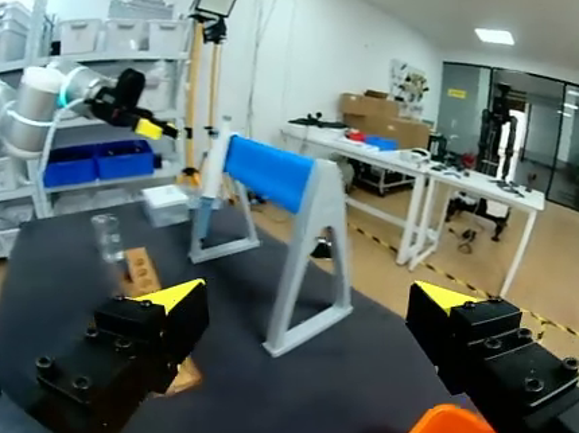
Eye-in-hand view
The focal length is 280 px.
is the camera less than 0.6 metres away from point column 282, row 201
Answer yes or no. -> yes
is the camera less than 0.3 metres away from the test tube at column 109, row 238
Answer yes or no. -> no
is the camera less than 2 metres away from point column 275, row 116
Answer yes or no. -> no
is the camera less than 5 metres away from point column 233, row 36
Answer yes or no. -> yes
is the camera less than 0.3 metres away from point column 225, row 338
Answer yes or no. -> no
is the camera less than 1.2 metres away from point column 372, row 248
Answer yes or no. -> no
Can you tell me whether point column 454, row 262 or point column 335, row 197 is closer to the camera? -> point column 335, row 197
